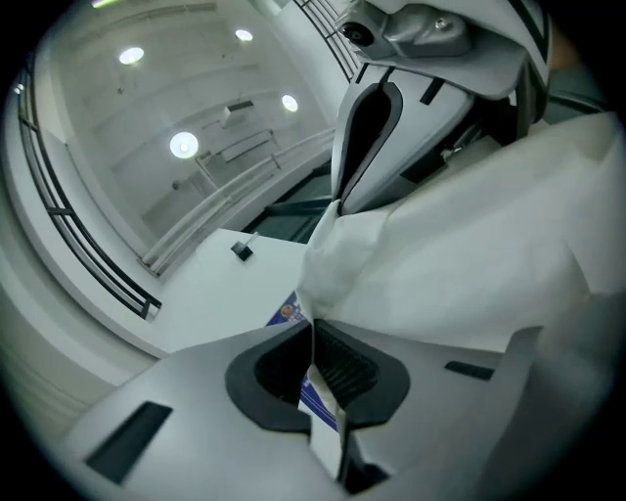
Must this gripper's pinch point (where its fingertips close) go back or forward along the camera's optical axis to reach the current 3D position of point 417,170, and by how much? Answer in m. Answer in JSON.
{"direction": "back", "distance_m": 0.054}

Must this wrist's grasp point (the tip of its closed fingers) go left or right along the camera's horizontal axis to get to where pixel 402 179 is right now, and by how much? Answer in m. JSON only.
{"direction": "right", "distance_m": 0.037}

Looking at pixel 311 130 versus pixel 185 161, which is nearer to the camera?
pixel 185 161

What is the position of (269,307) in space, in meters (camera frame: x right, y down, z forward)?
(-0.152, 0.212, 0.498)

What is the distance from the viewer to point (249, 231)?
2738 millimetres

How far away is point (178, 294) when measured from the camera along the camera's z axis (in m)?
1.099

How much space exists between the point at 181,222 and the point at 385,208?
10.518 feet

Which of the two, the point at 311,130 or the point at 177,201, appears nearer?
the point at 177,201

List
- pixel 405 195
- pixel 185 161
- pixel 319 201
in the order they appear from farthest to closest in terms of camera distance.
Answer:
1. pixel 185 161
2. pixel 319 201
3. pixel 405 195

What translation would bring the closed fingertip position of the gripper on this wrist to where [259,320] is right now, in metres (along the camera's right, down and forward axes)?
(-0.191, 0.198, 0.362)

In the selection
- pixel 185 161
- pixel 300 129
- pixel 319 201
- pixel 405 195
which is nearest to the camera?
pixel 405 195

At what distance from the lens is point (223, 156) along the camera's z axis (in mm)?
2784

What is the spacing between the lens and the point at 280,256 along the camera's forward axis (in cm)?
71.5

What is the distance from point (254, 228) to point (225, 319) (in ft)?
8.057

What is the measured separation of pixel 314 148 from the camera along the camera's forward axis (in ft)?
11.877

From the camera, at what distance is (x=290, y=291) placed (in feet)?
1.691

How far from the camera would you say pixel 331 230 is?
12.0cm

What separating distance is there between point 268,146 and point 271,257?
3866 millimetres

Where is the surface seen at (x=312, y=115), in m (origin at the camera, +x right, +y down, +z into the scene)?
(0.015, -3.937, 3.506)

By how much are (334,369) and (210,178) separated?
3873 millimetres

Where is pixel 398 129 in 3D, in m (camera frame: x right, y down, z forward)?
(0.044, -0.061, 0.057)

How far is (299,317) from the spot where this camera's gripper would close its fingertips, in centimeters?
34.3

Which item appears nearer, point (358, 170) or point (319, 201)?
point (358, 170)

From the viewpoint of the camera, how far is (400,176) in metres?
0.062

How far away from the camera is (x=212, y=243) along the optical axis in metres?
1.694

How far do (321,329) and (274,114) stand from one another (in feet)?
15.853

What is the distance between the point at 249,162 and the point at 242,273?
349.6cm
